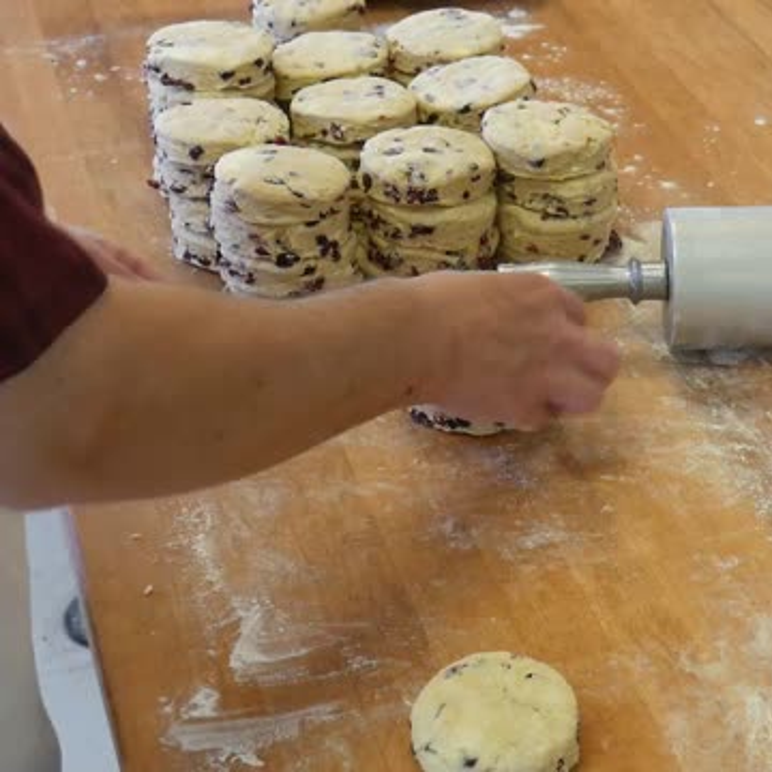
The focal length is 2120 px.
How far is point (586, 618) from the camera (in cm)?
109.4
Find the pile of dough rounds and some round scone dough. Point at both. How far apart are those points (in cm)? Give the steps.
Pile of dough rounds: at (198, 159), depth ≈ 124.1 cm
Round scone dough: at (277, 185), depth ≈ 119.4 cm
Offset in the image plane ≈ 5.9 cm
Depth offset = 124.1 − 119.4 = 4.7 cm
Straight-line distance = √(offset in the image plane² + depth offset²) = √(5.9² + 4.7²) = 7.5 cm
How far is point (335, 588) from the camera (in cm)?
110.1
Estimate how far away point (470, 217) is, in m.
1.226
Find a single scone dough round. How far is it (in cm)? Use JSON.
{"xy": [547, 140], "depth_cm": 123.7}
